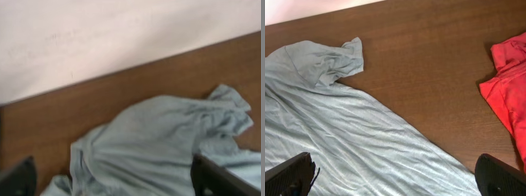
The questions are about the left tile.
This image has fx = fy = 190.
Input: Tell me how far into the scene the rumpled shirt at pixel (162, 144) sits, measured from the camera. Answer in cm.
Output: 36.2 centimeters or so.
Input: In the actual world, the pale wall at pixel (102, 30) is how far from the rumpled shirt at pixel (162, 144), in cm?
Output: ~22.8 centimeters
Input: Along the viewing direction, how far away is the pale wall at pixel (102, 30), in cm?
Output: I'd estimate 31.2 centimeters.
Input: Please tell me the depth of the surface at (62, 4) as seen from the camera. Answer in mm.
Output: 247 millimeters.
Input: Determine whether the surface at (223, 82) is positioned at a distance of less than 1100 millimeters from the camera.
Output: yes
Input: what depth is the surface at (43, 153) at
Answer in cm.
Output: I'd estimate 34.9 centimeters.
